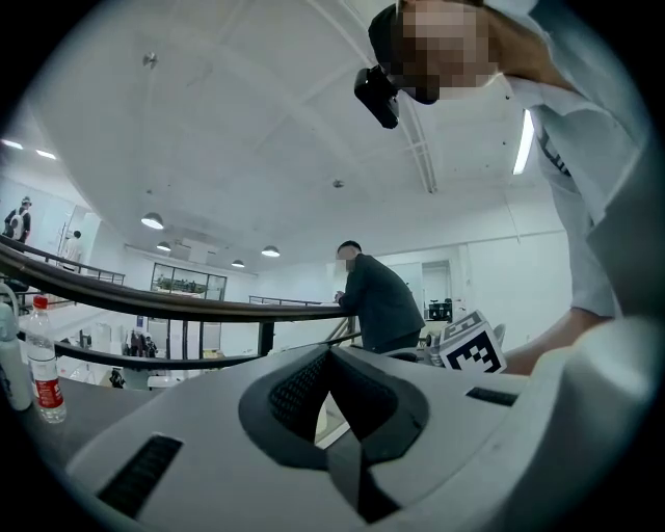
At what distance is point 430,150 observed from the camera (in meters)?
1.892

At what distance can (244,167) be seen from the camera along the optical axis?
272.3 centimetres

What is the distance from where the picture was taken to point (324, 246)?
4.324 m

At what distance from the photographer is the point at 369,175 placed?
2.889 m

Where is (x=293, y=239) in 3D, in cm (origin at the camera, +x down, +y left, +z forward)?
(-87.4, 128.8, 512.3)

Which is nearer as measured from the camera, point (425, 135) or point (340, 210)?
point (425, 135)

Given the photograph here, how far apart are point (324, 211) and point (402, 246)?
2.363 m

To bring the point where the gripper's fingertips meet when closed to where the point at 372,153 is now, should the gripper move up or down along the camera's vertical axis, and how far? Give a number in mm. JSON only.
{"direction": "up", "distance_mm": 2040}

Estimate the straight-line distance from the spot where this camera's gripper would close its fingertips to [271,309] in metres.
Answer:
0.619

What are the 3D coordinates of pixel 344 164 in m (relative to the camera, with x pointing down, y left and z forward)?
(-1.860, -0.229, 2.591)

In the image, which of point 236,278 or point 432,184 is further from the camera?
point 236,278

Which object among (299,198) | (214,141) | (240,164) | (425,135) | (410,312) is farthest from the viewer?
(299,198)

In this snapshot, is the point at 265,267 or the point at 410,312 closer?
the point at 410,312

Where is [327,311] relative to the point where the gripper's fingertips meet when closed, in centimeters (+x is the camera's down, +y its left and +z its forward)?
(22.4, 3.3, 81.6)

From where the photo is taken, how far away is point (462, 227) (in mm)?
2465

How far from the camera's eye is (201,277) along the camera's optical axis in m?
5.126

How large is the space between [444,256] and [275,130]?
5122 millimetres

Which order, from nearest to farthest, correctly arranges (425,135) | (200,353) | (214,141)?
(425,135) < (214,141) < (200,353)

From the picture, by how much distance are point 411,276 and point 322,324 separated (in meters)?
3.130

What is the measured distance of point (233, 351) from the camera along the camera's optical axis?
18.642 feet

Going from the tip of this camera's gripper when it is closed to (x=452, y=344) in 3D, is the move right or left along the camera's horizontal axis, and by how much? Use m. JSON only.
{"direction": "right", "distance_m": 0.128}

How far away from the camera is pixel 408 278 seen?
4622mm

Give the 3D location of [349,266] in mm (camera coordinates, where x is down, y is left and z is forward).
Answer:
(8, -136, 1199)

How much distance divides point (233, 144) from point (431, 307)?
27.165 feet

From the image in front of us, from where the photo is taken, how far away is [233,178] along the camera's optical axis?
9.654 ft

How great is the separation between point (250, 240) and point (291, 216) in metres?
2.301

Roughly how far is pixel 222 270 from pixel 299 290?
3403 mm
